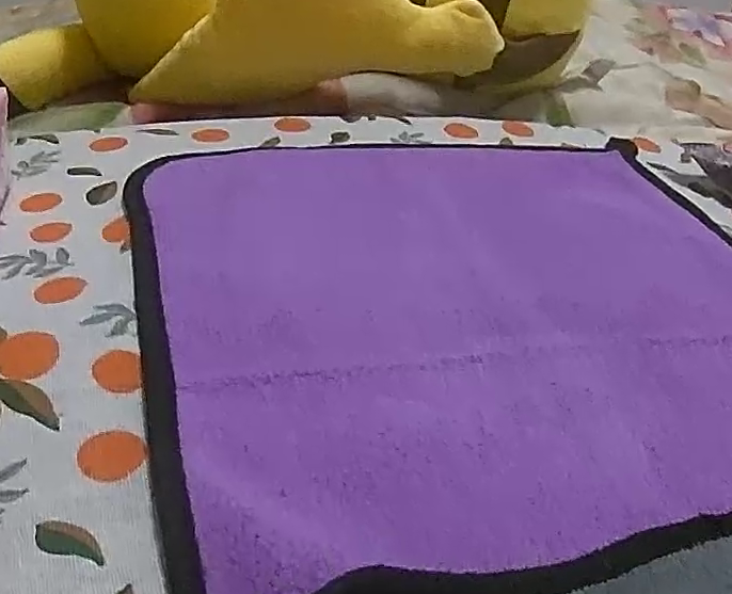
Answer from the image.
**Question:** What distance separates the towel at pixel column 493, row 336 from the spot at pixel column 53, row 75?
**Answer:** Around 40.8 cm

**Question:** The towel at pixel column 493, row 336 and the spot at pixel column 505, row 251: which is further from the camera?
**Answer:** The spot at pixel column 505, row 251

**Question:** What is the direct line distance between the spot at pixel column 505, row 251 and the spot at pixel column 305, row 45?
**Answer:** Around 20.7 cm

**Question:** How much is the distance from the spot at pixel column 116, row 250 to the spot at pixel column 244, row 418?
**Answer:** Around 12.4 cm

**Question:** What's the z-distance of the spot at pixel column 150, row 355 from the camera?
**Answer:** Around 25.2 cm

**Question:** Could you estimate how far the spot at pixel column 53, row 75 is from the camera?
**Answer:** Around 53.2 cm

**Question:** Figure out the depth difference between the spot at pixel column 305, row 45 and the closer spot at pixel column 116, row 250
**Answer:** Around 15.0 cm

